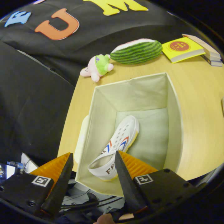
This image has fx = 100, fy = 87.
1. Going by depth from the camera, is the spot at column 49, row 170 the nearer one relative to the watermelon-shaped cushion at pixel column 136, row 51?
yes
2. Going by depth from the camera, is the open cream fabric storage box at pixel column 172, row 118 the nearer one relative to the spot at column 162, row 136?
yes
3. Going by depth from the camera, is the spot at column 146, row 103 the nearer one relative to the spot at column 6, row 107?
yes
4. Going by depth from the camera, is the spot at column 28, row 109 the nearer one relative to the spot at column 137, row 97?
no
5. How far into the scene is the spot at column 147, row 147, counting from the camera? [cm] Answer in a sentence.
The range from the camera to the spot at column 147, row 147 is 30.3 centimeters.
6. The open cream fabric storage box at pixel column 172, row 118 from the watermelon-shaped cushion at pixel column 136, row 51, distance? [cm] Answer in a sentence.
As the crow flies, the open cream fabric storage box at pixel column 172, row 118 to the watermelon-shaped cushion at pixel column 136, row 51 is 38.3 centimeters.
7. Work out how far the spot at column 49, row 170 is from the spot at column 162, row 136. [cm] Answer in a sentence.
The real-world distance between the spot at column 49, row 170 and the spot at column 162, row 136 is approximately 31.9 centimeters.
